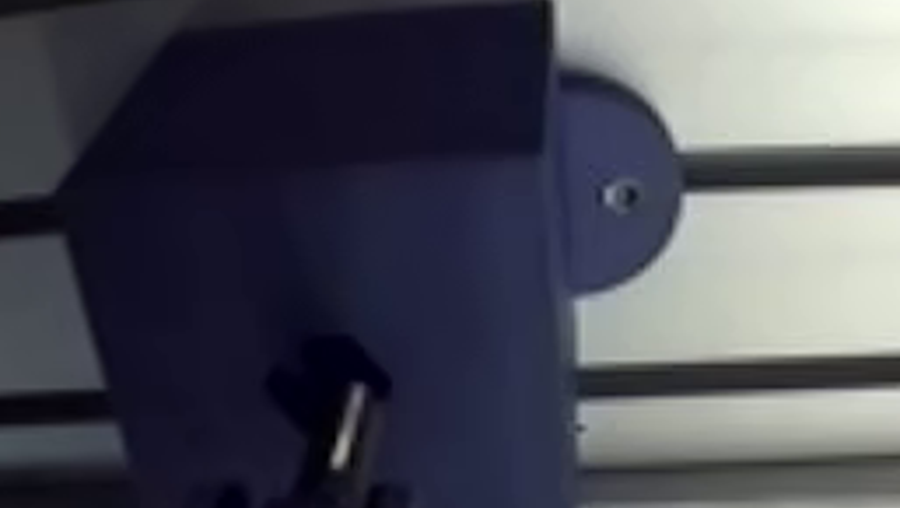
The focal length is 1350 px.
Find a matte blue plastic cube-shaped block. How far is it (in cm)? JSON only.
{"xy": [309, 180], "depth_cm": 19.0}
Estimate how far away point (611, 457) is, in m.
0.306
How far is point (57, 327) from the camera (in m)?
0.288
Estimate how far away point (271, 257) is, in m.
0.197
